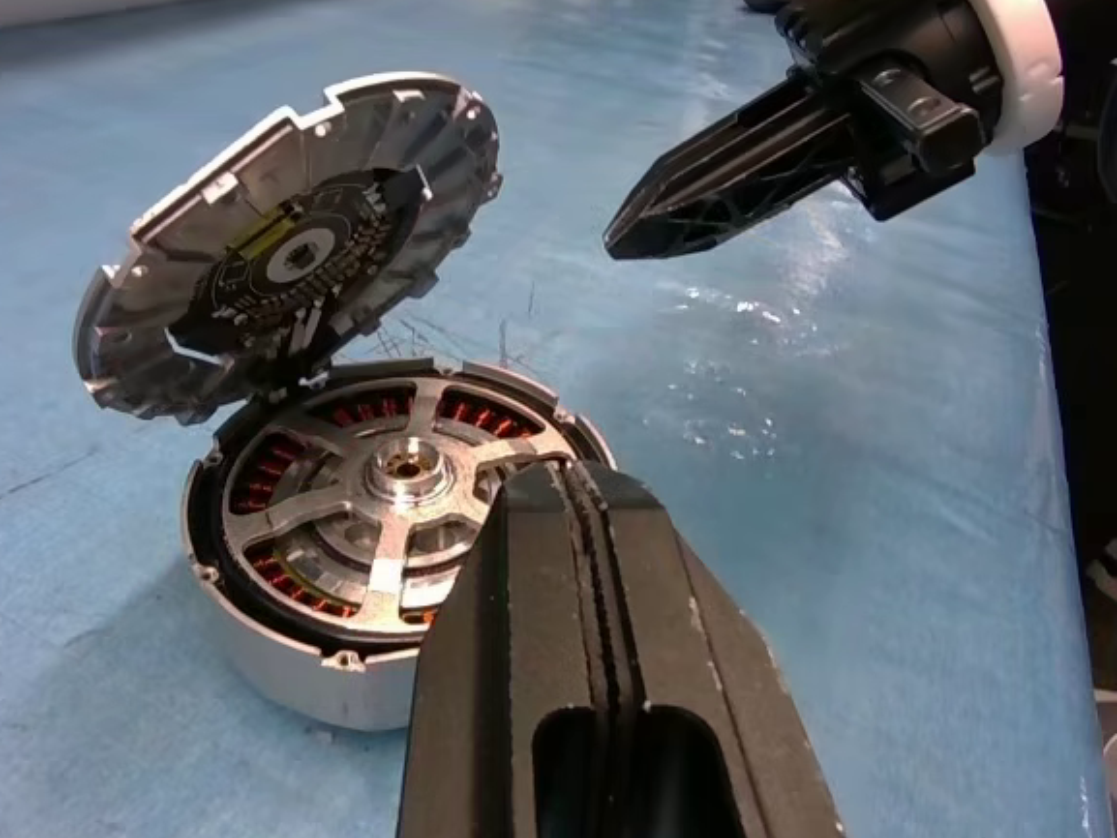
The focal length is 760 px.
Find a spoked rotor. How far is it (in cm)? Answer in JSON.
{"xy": [397, 506], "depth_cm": 16.6}
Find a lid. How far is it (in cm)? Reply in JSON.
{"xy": [297, 246], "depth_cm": 15.1}
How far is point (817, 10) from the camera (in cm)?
20.6
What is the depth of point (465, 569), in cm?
7.8
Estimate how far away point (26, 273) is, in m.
0.294
